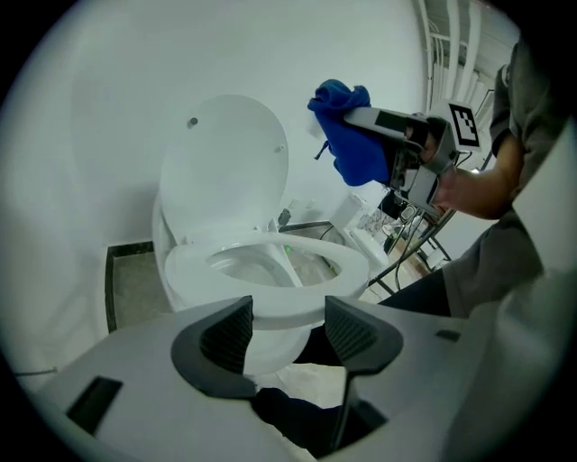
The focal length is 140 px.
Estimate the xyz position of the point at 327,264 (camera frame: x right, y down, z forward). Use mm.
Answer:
(397, 349, 1349)

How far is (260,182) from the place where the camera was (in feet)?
1.314

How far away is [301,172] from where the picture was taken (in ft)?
2.883

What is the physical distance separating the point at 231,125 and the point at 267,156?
134 mm

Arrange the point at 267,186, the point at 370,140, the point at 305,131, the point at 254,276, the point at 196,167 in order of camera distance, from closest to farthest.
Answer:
the point at 370,140, the point at 196,167, the point at 267,186, the point at 254,276, the point at 305,131

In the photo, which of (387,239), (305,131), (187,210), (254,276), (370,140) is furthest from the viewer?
(387,239)

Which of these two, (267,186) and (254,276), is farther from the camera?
(254,276)

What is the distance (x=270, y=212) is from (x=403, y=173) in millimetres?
416

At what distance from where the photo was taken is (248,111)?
0.248 m

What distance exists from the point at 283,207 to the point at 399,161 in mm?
942

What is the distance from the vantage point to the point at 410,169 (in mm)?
128

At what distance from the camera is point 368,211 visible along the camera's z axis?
1132 millimetres

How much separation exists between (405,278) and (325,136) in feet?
12.101

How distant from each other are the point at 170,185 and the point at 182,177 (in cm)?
3.1

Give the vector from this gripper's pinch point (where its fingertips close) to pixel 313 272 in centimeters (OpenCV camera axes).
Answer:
(20.9, 32.5, 107.4)

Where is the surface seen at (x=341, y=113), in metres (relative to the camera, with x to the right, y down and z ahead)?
(0.059, -0.134, 0.120)

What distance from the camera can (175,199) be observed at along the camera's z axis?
257 millimetres

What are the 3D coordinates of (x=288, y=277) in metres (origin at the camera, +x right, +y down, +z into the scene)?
(-0.004, 0.158, 0.446)

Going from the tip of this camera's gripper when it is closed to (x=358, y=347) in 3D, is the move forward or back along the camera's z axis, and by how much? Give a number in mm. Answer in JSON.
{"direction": "back", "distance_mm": 57}

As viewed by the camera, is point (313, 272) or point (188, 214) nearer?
point (188, 214)

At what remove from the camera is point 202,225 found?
0.347 meters

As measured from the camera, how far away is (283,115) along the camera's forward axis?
0.516 metres

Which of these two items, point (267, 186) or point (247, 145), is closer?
point (247, 145)

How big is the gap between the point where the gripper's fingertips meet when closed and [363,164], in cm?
15.8

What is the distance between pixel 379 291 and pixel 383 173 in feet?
6.453

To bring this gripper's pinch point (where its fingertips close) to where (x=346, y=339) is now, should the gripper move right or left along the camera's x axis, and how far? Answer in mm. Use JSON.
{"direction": "right", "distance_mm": 25}

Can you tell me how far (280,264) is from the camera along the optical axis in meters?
0.463
